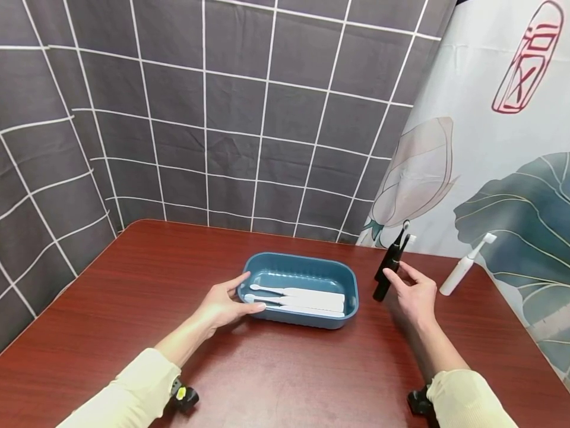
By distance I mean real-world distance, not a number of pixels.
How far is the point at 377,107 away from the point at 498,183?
0.377 m

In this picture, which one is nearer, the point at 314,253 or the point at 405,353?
the point at 405,353

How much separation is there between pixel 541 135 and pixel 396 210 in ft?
1.141

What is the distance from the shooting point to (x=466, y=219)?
2.371 feet

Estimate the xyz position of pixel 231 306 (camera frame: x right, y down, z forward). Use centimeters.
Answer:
(-9.2, 17.6, 48.1)

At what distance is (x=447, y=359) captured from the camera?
1.448 feet

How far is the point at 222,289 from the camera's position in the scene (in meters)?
0.518

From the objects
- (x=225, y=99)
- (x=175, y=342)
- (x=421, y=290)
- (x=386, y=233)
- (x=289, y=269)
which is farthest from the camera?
(x=386, y=233)

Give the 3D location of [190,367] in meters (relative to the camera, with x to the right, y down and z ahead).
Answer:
(-0.165, 0.298, 0.491)

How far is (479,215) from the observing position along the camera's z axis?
2.347ft

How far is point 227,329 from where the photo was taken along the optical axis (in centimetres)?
55.0

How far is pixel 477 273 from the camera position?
2.437 feet

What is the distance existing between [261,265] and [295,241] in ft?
0.575

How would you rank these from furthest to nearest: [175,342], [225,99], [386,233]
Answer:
1. [386,233]
2. [225,99]
3. [175,342]

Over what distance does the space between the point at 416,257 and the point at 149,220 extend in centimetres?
76.0

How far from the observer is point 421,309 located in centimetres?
50.0

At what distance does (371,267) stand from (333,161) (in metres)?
0.320

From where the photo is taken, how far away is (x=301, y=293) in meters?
0.616

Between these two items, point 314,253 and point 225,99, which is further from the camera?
point 314,253

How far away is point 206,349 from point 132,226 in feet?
1.435

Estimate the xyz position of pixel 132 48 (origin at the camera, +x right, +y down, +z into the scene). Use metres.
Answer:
(-0.290, -0.351, 0.536)

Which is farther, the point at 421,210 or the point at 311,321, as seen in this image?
the point at 421,210

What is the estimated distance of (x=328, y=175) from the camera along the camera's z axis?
0.681 meters
